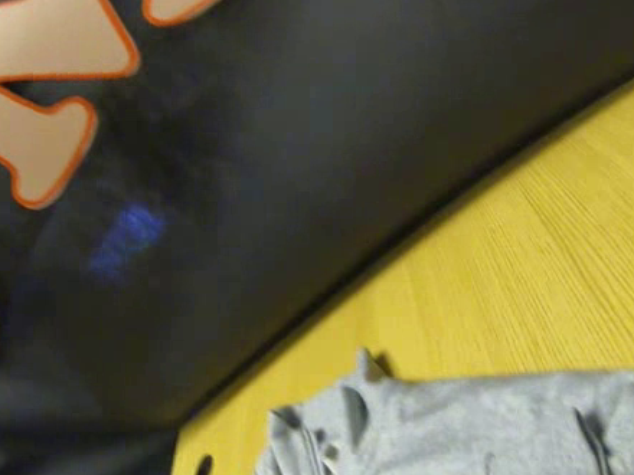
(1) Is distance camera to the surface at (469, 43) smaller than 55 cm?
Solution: Yep.
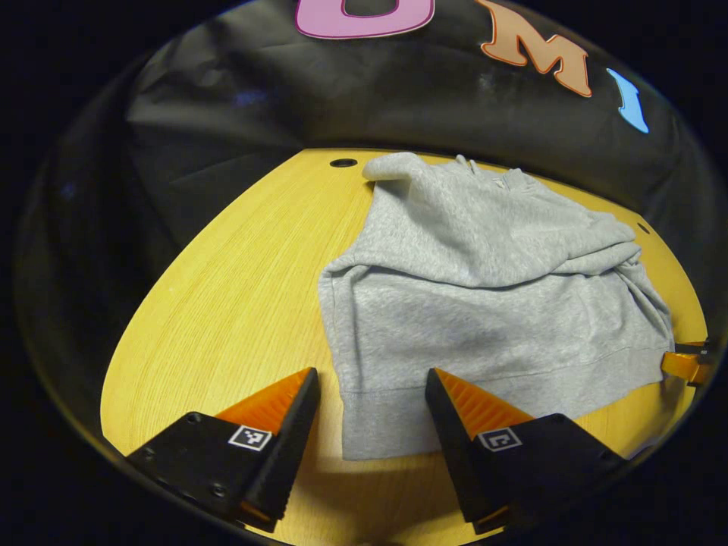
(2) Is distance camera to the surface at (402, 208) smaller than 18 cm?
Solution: Nope.
